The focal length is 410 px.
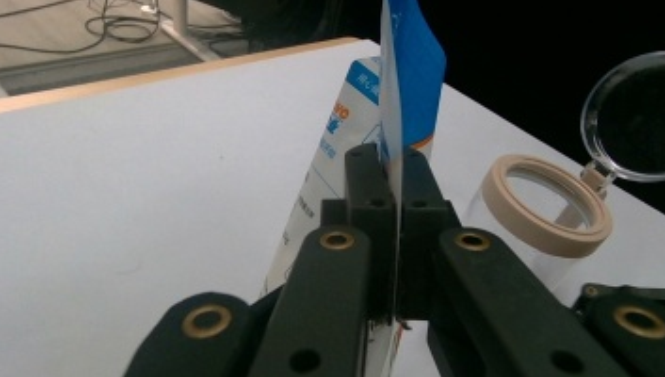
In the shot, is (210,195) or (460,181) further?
(460,181)

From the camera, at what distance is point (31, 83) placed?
1.437 m

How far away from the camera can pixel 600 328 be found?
0.057m

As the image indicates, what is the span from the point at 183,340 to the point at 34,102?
0.404 metres

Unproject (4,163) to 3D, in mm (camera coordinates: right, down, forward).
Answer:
(-230, -18, 298)

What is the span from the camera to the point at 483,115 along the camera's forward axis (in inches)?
20.60

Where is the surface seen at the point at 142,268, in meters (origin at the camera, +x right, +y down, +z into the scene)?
(-0.117, 0.050, 0.258)

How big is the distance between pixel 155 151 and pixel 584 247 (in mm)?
316

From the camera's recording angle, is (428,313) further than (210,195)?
No

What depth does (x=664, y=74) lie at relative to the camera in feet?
0.802

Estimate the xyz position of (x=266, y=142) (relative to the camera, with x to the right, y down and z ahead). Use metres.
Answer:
(-0.060, -0.043, 0.381)

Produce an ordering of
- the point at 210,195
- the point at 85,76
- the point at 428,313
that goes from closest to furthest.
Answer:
the point at 428,313
the point at 210,195
the point at 85,76

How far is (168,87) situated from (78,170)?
0.454ft

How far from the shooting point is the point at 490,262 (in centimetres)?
7.0

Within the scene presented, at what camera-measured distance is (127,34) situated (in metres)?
1.841

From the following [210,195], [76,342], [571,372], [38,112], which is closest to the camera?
[571,372]

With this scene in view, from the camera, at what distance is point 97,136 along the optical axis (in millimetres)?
338

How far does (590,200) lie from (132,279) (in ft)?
0.960

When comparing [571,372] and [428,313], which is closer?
[571,372]

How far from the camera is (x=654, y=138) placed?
0.252 metres

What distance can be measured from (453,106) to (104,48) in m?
1.687

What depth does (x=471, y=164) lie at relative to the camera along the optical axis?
431 mm

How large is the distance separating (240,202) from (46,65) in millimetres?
1632
